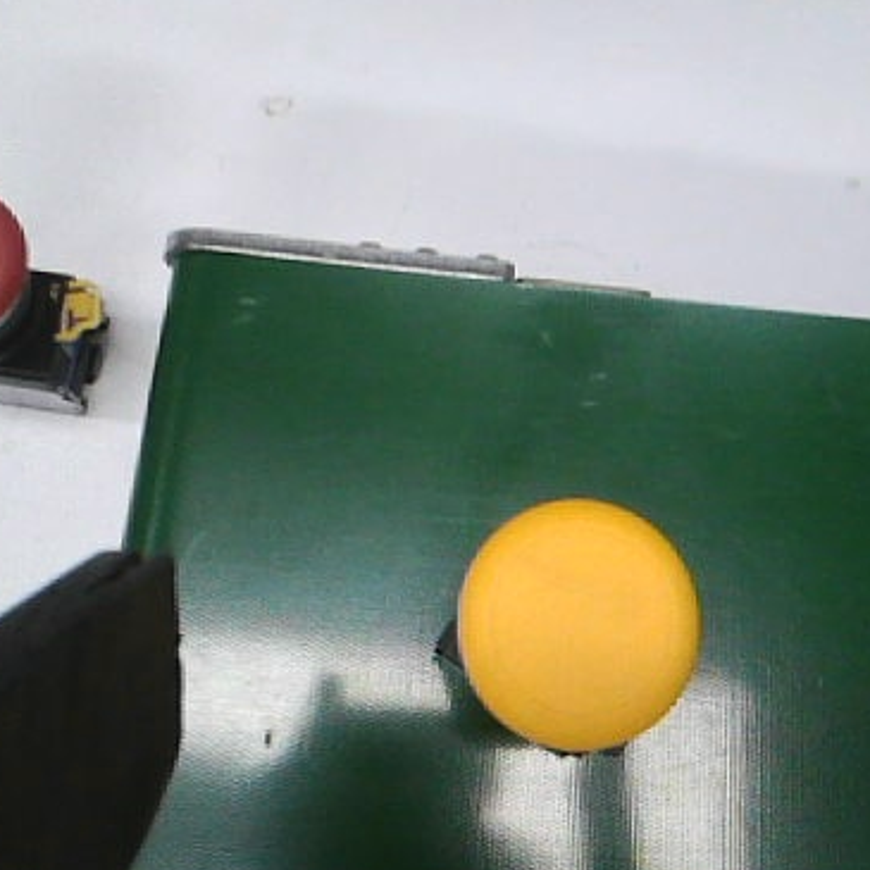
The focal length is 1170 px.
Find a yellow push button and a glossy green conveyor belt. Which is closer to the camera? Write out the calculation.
Yellow push button: at (578, 606), depth ≈ 16.5 cm
Glossy green conveyor belt: at (353, 418), depth ≈ 26.0 cm
Depths: 16.5 < 26.0
Answer: yellow push button
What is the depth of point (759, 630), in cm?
25.6
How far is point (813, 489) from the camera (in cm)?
26.7
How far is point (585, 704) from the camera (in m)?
0.162
